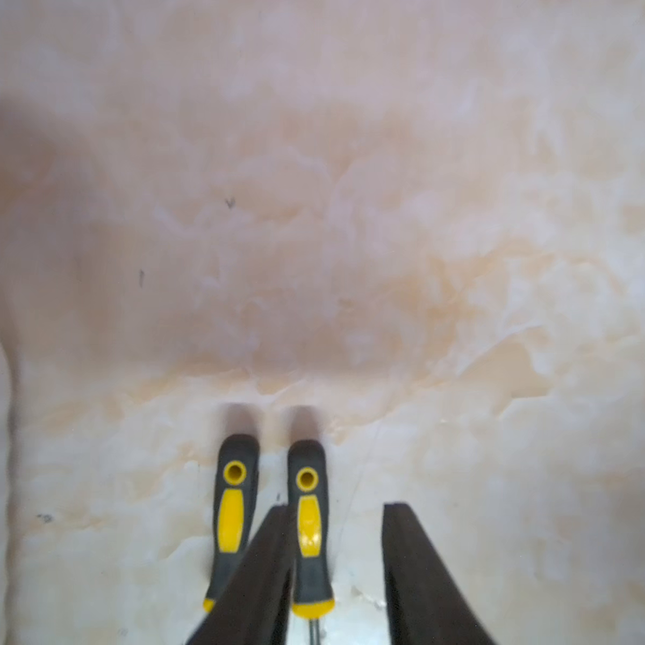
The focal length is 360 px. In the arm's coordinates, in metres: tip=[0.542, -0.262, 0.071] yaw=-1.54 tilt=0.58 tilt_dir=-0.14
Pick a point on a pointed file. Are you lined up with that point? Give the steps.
Pointed file: pixel (233, 515)
Where the gripper would land: (324, 472)
Offset right in the picture: about -0.033 m
Offset up in the picture: about -0.014 m
Picture right, in the arm's axes = (cos(yaw), sin(yaw)) = (cos(-1.54), sin(-1.54)) = (0.031, -1.000)
Picture up, in the arm's axes = (-sin(yaw), cos(yaw)) = (1.000, 0.031)
Move = offset right * picture right + offset up * picture up = -0.033 * (0.031, -1.000) + (-0.014) * (1.000, 0.031) = (-0.015, 0.033) m
Target = tip + move = (0.542, -0.262) + (-0.015, 0.033) = (0.527, -0.229) m
Length of the move = sqrt((-0.015)^2 + 0.033^2) = 0.036 m
Lined up (within 0.02 m)? 0.036 >= 0.02, so no
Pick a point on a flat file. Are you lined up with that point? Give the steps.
Flat file: pixel (307, 524)
Where the gripper would land: (324, 472)
Offset right in the picture: about -0.006 m
Offset up in the picture: about -0.018 m
Picture right, in the arm's axes = (cos(yaw), sin(yaw)) = (cos(-1.54), sin(-1.54)) = (0.031, -1.000)
Picture up, in the arm's axes = (-sin(yaw), cos(yaw)) = (1.000, 0.031)
Move = offset right * picture right + offset up * picture up = -0.006 * (0.031, -1.000) + (-0.018) * (1.000, 0.031) = (-0.018, 0.005) m
Target = tip + move = (0.542, -0.262) + (-0.018, 0.005) = (0.524, -0.257) m
Length of the move = sqrt((-0.018)^2 + 0.005^2) = 0.019 m
Lined up (within 0.02 m)? 0.019 < 0.02, so yes
